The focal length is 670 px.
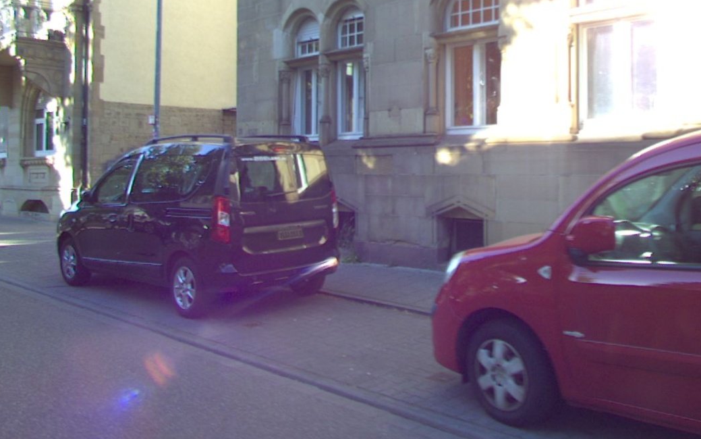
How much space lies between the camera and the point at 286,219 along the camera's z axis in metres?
6.95

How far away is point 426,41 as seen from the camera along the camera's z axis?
8.86m

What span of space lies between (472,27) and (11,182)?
1565 cm

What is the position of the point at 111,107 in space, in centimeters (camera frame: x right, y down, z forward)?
(-596, -276, 1729)

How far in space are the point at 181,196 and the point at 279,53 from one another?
4.58 metres

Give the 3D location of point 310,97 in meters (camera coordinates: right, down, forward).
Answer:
(-0.69, -2.05, 11.59)

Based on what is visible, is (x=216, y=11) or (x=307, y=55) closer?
(x=307, y=55)

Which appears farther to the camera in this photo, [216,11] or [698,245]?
[216,11]

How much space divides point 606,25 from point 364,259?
14.8ft

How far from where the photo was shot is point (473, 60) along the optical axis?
28.3ft

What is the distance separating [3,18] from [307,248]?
55.6 ft

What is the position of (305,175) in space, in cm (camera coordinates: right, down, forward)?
(-45, -45, 701)

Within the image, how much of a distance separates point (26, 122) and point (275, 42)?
37.1 ft

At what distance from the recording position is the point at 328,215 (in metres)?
7.54

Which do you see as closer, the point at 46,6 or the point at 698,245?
the point at 698,245

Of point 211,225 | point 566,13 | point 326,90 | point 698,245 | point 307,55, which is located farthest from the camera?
point 307,55

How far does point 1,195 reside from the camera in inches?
804

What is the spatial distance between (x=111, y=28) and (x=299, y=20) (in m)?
8.23

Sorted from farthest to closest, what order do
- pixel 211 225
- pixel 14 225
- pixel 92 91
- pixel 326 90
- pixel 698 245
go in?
pixel 14 225 → pixel 92 91 → pixel 326 90 → pixel 211 225 → pixel 698 245

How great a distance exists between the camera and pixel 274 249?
6929 millimetres

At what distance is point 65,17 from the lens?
17.2 meters

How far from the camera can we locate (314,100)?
11.0m

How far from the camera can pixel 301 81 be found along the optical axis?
37.1ft
